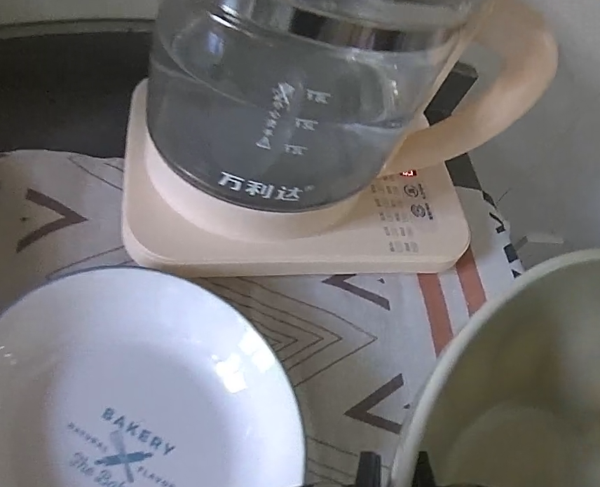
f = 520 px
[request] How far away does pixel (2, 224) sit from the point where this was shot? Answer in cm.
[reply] 27.9 cm.
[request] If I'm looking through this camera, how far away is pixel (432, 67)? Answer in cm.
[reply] 22.7 cm.
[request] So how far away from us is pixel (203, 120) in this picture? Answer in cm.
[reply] 23.1 cm.
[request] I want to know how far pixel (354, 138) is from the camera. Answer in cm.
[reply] 23.7 cm.
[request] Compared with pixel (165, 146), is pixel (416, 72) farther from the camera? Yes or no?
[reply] No.
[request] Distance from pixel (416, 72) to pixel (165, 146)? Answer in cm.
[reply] 12.9 cm.
